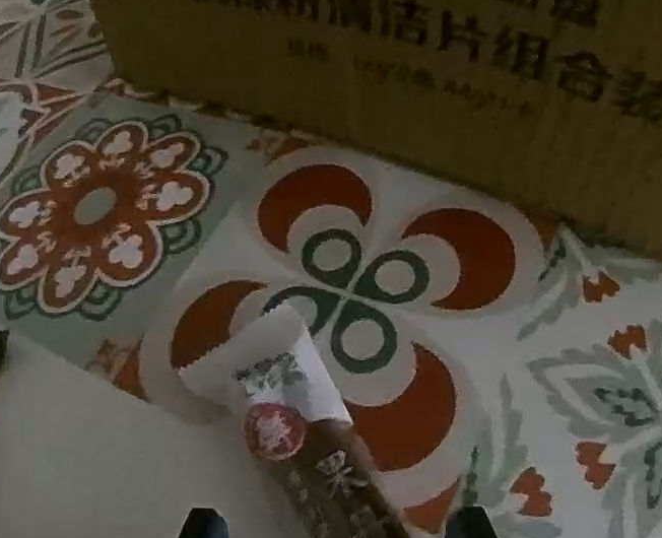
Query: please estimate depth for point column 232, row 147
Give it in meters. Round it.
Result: 0.20 m
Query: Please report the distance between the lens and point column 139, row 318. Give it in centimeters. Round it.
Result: 17 cm
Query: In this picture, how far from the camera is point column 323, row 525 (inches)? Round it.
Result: 5 in
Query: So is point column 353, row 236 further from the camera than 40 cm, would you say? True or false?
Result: false
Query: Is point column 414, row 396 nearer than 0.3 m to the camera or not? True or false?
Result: true
